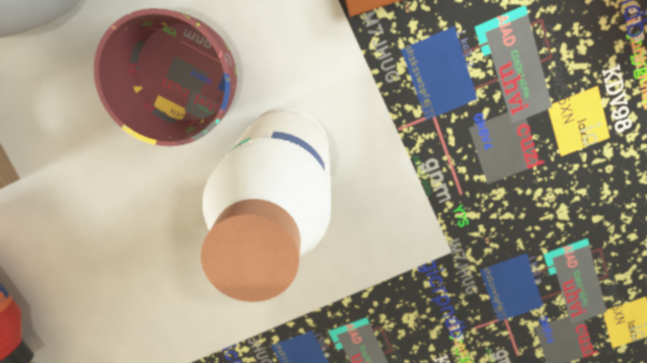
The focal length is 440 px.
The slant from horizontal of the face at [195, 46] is 0 deg.
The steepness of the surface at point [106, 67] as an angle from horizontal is 88 deg.
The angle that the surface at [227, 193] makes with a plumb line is 25 deg.
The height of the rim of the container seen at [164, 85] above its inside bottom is 36mm.
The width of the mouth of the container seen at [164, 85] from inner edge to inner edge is 60mm.
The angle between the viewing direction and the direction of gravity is 19 deg.
